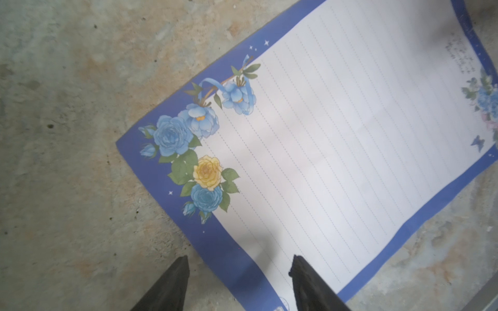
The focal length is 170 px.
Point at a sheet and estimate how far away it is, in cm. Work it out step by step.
Position in the image: (324, 138)
Edge pixels: (256, 32), (412, 233)
Span in pixels = sqrt((412 - 256)^2 + (233 - 32)^2) = 254 px
Actual span ≈ 17.2 cm
Depth = focal length * actual span / span in pixels = 170 * 17.2 / 254 = 11.5 cm
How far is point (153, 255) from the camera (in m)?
0.101
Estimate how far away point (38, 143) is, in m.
0.091
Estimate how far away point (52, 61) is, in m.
0.091
